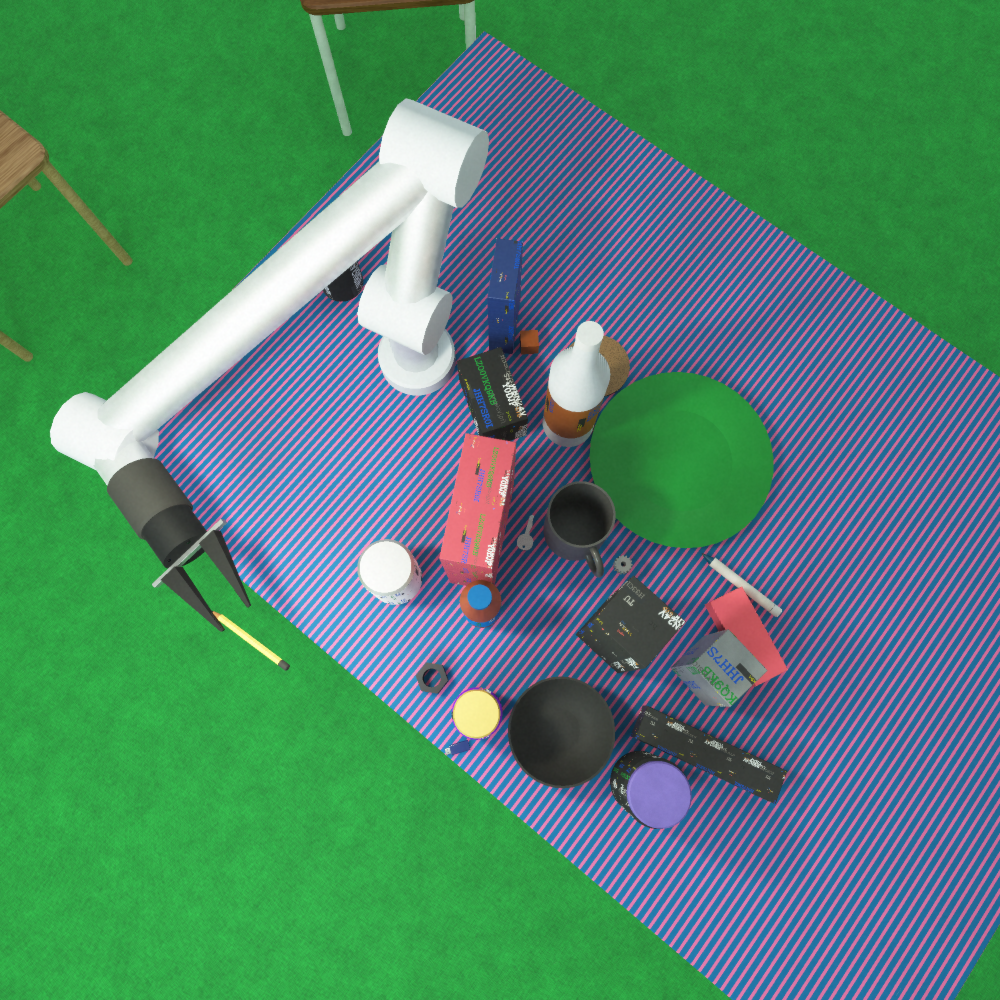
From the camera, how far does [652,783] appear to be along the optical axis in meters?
0.927

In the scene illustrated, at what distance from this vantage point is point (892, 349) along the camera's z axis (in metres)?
1.208

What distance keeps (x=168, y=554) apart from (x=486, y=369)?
0.484 m

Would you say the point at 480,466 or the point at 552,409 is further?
the point at 552,409

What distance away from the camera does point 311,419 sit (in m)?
1.183

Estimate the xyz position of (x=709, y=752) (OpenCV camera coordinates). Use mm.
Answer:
(273, 328, 1032)

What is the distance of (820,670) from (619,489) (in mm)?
372

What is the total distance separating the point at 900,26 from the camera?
244.6 centimetres

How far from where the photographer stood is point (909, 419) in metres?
1.182

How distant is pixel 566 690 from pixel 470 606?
0.192 metres

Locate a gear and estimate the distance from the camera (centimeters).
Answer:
[621, 568], 111.3 centimeters

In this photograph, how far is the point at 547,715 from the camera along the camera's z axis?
107.7cm

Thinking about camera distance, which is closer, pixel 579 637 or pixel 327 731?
pixel 579 637

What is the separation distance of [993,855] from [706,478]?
616mm

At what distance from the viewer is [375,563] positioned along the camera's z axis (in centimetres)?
102.0

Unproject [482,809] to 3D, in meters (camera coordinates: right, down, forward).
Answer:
(-0.042, 0.745, 1.909)

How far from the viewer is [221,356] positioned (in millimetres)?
965

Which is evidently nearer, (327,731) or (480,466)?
(480,466)

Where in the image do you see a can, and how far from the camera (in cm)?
[389, 571], 101.8 cm
